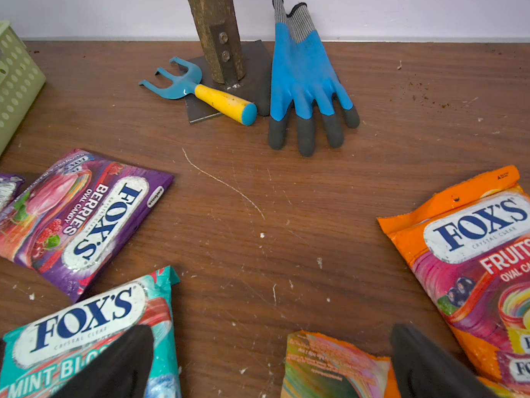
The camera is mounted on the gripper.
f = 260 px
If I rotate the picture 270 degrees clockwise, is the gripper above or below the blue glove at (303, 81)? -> below
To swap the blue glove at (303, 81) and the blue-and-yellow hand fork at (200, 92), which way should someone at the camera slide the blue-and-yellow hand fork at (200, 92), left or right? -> right
